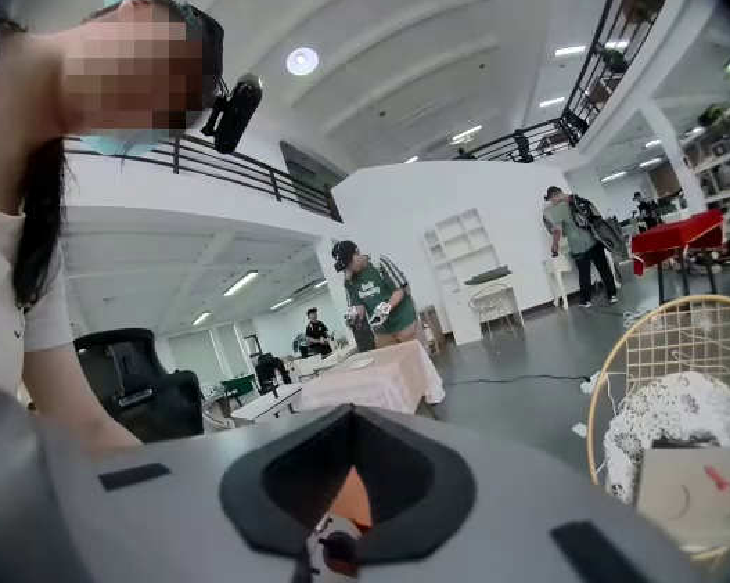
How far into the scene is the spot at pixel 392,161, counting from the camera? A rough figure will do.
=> 590 cm.
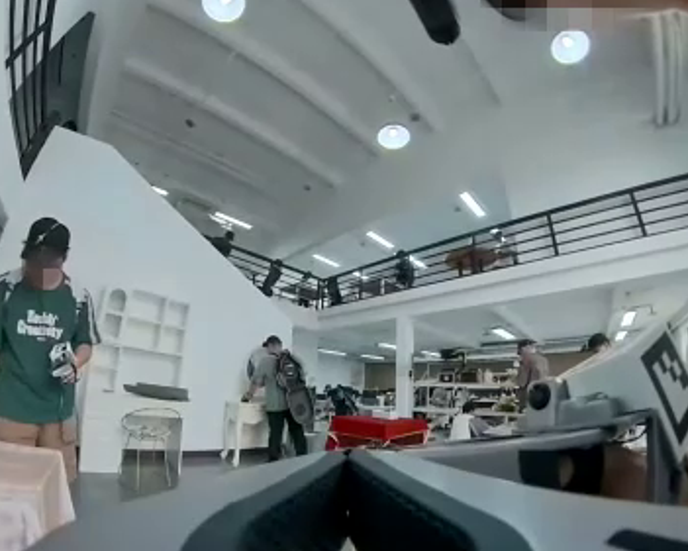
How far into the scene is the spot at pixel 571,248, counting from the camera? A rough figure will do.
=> 365 cm.
